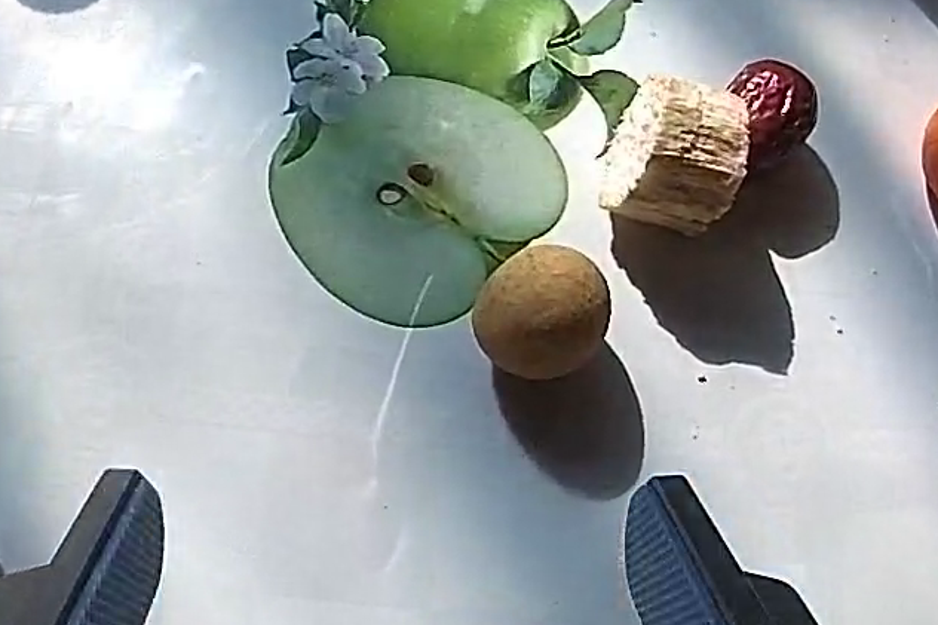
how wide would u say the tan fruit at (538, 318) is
0.025 meters
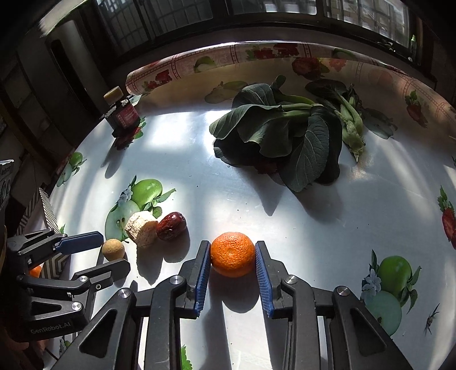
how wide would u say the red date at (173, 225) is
0.018 meters
